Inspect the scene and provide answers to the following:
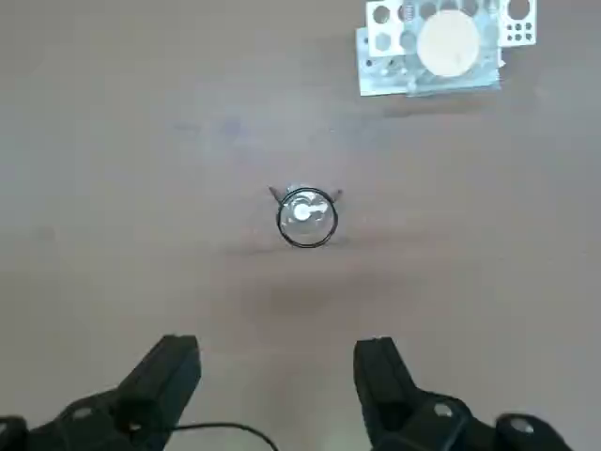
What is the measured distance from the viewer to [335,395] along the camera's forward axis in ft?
2.173

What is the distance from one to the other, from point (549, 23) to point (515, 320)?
1.622 feet

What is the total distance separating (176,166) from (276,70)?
0.222 meters

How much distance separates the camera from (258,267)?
620 mm

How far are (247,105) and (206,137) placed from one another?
0.084m

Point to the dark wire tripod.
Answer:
[280,219]

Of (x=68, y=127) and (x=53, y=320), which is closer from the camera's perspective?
(x=68, y=127)

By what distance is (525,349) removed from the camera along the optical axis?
0.655 m

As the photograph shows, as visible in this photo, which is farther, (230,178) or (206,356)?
(206,356)

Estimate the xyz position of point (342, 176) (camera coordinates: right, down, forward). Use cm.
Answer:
(6.4, -8.8, 59.8)

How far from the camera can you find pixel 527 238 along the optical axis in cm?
62.1

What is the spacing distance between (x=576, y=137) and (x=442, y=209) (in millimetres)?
247

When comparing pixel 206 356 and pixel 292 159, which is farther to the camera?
pixel 206 356

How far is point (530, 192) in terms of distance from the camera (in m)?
0.608

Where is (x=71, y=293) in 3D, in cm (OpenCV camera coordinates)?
(-39.8, 11.0, 61.9)

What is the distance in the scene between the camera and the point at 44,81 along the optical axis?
1.852 feet

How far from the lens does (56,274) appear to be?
24.14 inches

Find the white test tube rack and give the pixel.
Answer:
(384, 69)

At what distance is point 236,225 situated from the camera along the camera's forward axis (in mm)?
608
